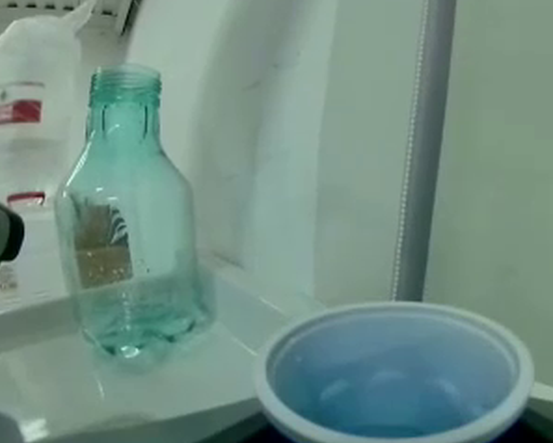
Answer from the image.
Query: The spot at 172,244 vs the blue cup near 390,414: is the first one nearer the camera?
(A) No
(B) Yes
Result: (A)
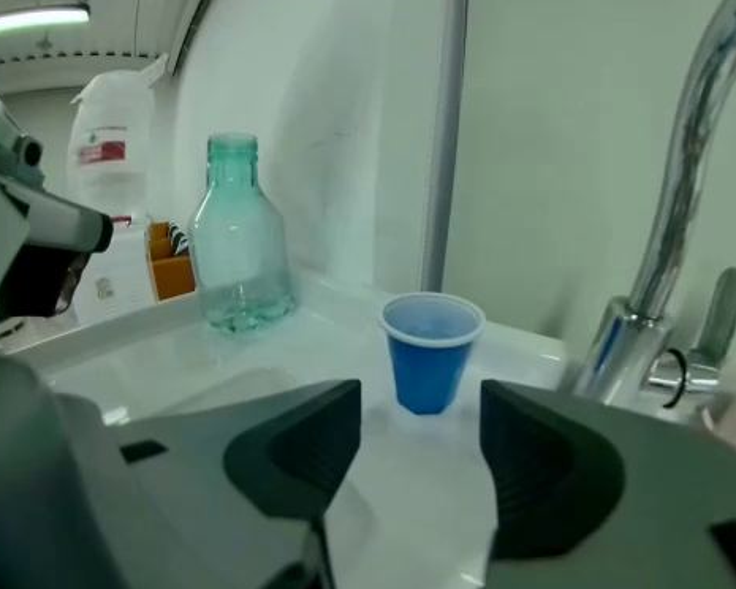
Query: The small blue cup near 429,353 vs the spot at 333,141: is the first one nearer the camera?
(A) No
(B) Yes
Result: (B)
